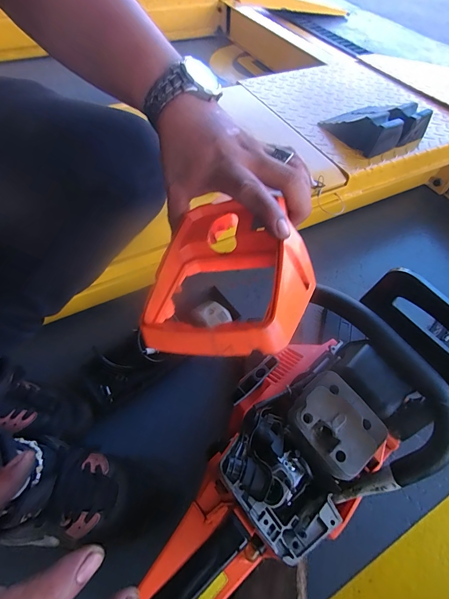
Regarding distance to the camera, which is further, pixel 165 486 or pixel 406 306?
pixel 165 486

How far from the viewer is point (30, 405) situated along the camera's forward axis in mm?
460

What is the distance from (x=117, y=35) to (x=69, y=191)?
0.189 metres

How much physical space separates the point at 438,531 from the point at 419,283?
0.393 m

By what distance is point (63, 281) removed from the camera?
1.336ft

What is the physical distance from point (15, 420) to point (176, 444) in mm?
222

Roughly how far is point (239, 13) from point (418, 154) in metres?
1.271

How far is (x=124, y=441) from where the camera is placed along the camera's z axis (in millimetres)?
493

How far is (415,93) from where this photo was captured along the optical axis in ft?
2.656

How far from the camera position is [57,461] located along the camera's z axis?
1.383ft

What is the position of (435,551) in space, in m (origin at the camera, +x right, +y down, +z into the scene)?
(0.294, 0.347, 0.451)

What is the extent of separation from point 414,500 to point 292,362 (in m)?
0.296

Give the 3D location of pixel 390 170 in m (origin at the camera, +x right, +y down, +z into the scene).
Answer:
(0.366, -0.285, 0.655)

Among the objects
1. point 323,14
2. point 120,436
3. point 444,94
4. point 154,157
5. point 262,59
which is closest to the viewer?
point 154,157

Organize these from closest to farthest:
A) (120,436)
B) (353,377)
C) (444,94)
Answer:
(353,377)
(120,436)
(444,94)

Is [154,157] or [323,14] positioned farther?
[323,14]

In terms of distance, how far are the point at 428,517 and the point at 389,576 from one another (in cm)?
9.9

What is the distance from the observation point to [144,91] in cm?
27.8

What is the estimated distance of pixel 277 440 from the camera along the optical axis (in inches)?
13.87

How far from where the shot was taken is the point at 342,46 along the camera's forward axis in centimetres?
155.5

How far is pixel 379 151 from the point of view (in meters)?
0.651

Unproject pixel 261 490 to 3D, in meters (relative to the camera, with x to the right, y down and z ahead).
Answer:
(0.037, 0.182, 0.315)

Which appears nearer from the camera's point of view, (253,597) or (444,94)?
(253,597)
